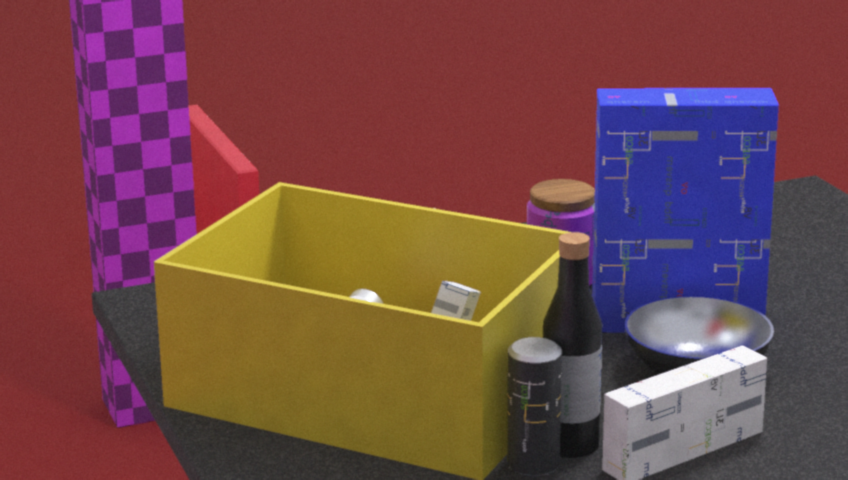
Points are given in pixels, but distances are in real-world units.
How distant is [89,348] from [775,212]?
1.75 m

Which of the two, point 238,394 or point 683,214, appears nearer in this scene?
point 238,394

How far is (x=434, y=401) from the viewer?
1.91 m

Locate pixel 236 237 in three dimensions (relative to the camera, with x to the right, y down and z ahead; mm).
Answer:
(-210, -3, 2142)

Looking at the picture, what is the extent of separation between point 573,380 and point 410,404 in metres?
0.17

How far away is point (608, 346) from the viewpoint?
2199 mm

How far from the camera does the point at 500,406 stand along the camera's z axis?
192.8 centimetres

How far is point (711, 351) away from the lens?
217.1 cm

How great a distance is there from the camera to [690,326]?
2190mm

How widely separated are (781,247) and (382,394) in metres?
0.75

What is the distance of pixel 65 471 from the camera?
3.40 m

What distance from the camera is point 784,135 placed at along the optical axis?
502.0 centimetres

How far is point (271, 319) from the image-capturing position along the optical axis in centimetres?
196.5

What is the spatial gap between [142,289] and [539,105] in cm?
301.4

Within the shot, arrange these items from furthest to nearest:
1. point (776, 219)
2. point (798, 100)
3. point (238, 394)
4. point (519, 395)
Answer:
point (798, 100) > point (776, 219) > point (238, 394) > point (519, 395)

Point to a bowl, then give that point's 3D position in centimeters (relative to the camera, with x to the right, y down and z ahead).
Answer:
(693, 330), at (30.8, 10.3, 218.8)

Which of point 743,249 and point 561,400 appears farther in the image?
point 743,249

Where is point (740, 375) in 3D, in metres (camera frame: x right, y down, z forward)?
(0.323, 0.138, 1.955)

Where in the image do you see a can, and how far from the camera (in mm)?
[534, 407], 1887 mm
